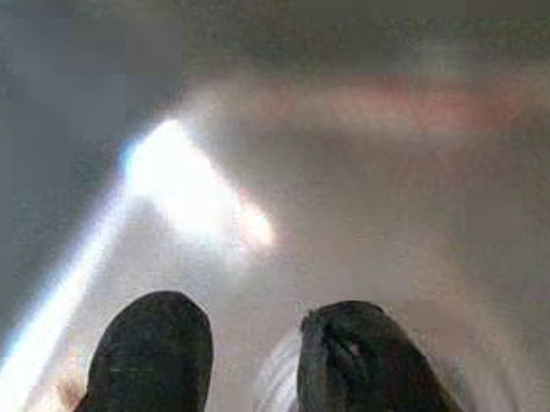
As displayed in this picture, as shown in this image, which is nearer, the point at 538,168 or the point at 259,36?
the point at 538,168

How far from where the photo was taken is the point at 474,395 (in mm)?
267

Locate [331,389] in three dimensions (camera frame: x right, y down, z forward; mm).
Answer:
(7, 22, 85)

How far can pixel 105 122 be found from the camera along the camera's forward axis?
0.352m

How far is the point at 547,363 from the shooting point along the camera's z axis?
0.261 meters

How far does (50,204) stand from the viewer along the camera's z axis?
1.112 ft

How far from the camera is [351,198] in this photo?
33.0cm

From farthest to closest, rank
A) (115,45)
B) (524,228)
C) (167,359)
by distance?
(115,45) > (524,228) > (167,359)

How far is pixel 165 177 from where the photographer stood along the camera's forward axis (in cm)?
37.0

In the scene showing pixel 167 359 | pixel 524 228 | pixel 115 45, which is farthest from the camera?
pixel 115 45

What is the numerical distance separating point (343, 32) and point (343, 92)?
3.0 cm

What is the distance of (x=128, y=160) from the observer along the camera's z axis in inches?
14.37

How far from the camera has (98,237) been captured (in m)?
0.357

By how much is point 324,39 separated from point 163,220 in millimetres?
117

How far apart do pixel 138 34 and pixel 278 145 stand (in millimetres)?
86

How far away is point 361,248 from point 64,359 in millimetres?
152

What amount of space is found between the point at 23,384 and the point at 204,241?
113mm

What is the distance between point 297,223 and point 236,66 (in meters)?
0.085

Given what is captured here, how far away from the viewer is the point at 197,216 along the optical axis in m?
0.359

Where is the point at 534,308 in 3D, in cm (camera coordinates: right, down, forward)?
(9.5, 3.9, 27.1)

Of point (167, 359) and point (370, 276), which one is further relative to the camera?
point (370, 276)

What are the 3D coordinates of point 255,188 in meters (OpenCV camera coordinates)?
(-0.010, -0.008, 0.354)
